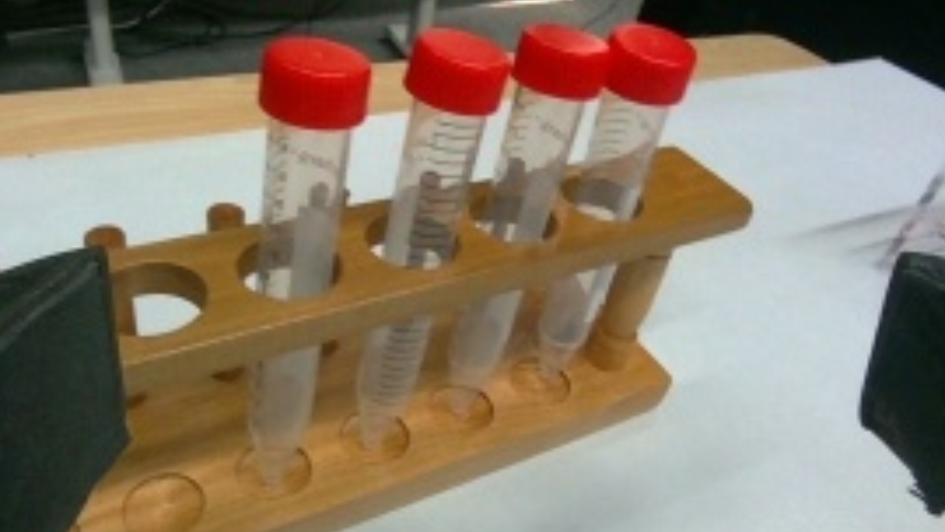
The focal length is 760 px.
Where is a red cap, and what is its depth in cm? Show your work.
Position in the image: (313, 68)
Edge pixels: (260, 77), (365, 90)
Apparent size = √((365 − 260)² + (90 − 77)²) = 106 px
Real size ≈ 1.9 cm
Distance from the camera = focal length × real size / apparent size = 760 × 1.9 / 106 = 13.6 cm
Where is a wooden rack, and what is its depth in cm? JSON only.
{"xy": [187, 519], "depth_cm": 19.4}
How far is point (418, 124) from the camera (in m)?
0.161
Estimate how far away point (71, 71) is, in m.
1.649
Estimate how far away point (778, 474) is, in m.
0.251
